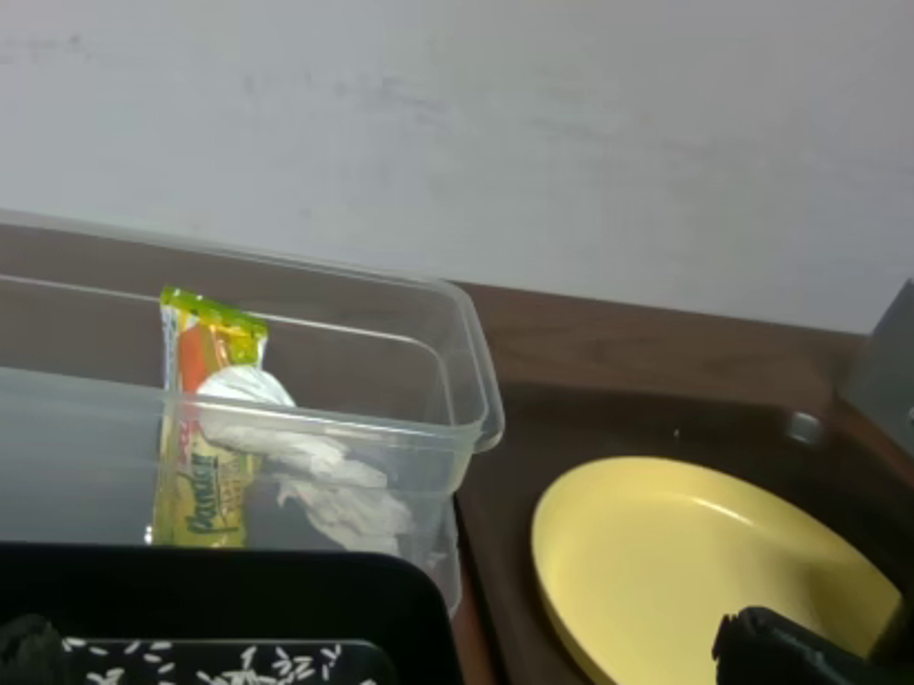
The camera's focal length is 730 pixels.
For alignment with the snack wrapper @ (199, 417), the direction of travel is left.
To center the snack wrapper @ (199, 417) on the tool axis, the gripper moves 6.4 cm left and 4.3 cm down.
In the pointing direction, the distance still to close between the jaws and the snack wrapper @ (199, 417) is 14.6 cm.
